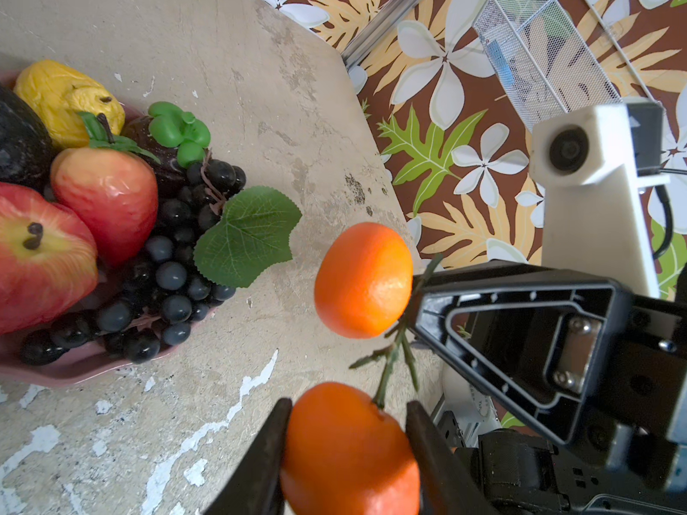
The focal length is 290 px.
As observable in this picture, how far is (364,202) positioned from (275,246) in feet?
1.060

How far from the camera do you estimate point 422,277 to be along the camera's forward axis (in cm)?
12.6

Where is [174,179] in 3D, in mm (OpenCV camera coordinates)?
(-125, -54, 215)

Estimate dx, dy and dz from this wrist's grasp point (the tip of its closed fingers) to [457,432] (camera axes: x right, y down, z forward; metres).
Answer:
(0.186, 0.219, 0.379)

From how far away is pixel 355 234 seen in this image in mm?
103

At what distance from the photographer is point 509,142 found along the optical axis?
55.6cm

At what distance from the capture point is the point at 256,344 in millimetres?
279

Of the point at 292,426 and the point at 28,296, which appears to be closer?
the point at 292,426

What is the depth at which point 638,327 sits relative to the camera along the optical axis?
11.5 cm

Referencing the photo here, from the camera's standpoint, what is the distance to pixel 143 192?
0.579 ft

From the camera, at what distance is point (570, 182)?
0.139 metres

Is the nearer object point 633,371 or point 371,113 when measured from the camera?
point 633,371

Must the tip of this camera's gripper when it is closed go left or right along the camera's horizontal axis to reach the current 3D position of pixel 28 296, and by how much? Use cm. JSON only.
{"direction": "left", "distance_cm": 13.7}

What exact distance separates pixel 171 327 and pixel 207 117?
0.232 metres

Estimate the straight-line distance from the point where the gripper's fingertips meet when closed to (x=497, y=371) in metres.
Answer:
0.064

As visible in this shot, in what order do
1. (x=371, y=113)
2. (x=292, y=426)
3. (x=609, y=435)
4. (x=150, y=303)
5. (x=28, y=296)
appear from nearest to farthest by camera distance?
(x=292, y=426) → (x=609, y=435) → (x=28, y=296) → (x=150, y=303) → (x=371, y=113)

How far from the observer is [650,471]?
0.103 meters

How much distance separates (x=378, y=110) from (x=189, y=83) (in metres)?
0.506

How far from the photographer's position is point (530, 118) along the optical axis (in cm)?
48.4

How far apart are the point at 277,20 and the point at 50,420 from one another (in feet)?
1.922

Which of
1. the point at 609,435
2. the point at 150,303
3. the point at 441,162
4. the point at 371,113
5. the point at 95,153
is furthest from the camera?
the point at 371,113

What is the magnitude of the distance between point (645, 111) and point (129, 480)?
336 mm

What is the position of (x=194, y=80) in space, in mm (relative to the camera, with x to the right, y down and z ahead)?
(-168, -186, 326)

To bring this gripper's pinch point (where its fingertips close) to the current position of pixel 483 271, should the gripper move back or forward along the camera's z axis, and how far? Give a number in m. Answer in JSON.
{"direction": "forward", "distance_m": 0.040}

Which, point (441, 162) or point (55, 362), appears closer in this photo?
point (55, 362)

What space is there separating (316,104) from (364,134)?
0.469ft

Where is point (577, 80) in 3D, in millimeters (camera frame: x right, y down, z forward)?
(397, -281, 480)
